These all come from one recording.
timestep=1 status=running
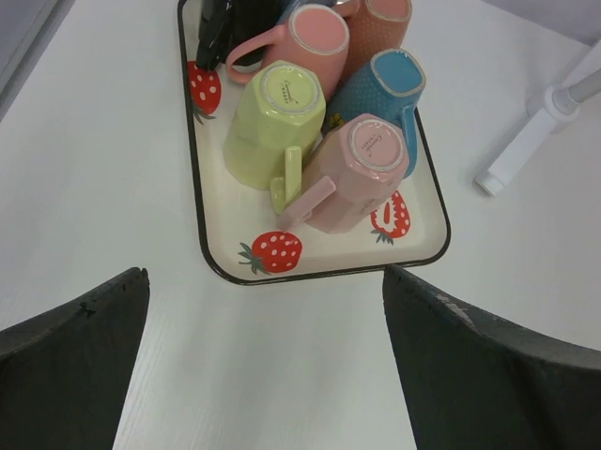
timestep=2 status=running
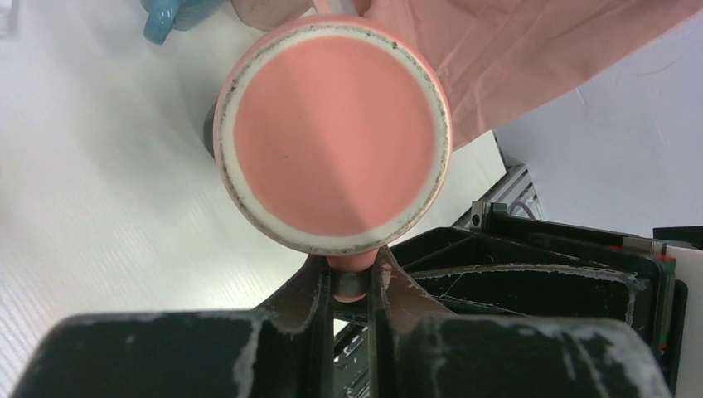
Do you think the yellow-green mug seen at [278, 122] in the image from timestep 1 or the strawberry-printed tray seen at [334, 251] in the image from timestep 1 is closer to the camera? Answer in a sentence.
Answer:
It looks like the yellow-green mug is nearer.
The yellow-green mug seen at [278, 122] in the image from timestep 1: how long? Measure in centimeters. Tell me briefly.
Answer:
About 12.2 cm, I think.
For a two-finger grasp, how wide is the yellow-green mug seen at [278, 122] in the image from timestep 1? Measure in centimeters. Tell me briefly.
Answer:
7.1 cm
